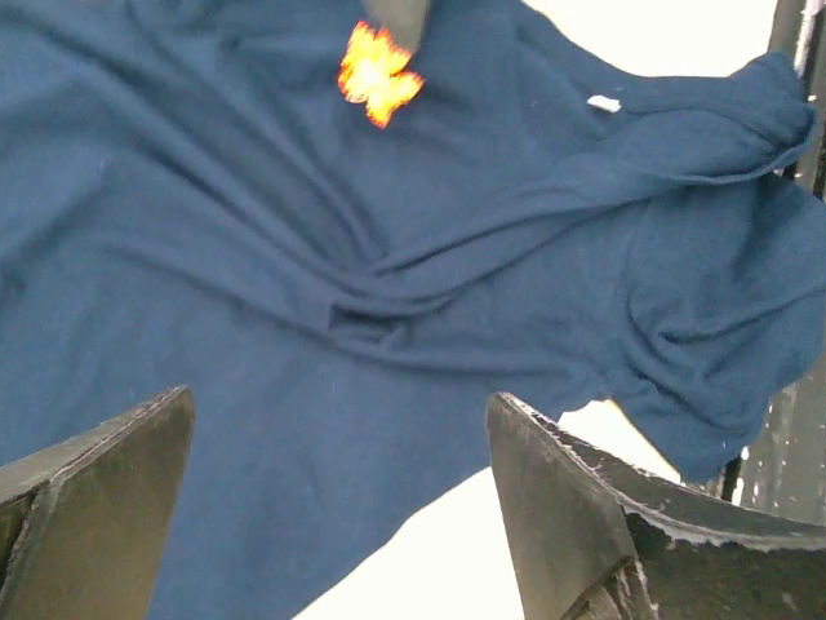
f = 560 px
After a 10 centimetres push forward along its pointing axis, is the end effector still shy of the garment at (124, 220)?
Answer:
Yes
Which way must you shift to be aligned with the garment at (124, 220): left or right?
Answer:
left
